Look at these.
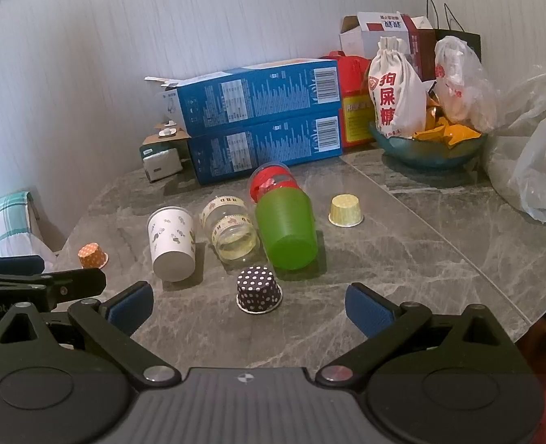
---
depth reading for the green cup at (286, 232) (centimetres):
31.8
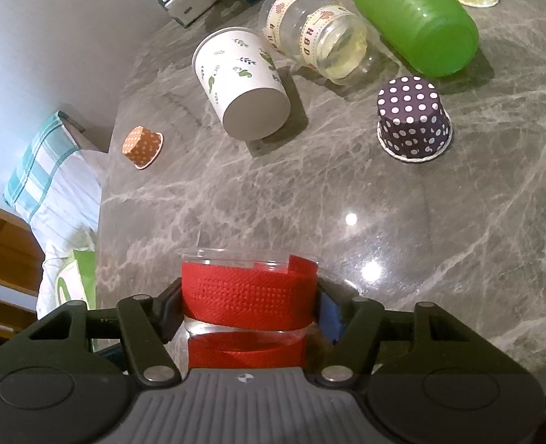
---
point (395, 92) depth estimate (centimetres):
14.8
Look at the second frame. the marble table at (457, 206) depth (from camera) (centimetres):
14.0
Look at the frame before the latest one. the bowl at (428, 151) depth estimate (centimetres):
43.1
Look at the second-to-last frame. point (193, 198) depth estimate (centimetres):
54.9
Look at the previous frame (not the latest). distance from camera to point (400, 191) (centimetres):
45.3
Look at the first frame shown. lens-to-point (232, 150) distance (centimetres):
56.3
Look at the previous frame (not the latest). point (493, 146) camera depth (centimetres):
40.1
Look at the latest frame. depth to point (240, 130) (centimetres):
21.2
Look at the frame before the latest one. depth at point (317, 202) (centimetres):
46.3
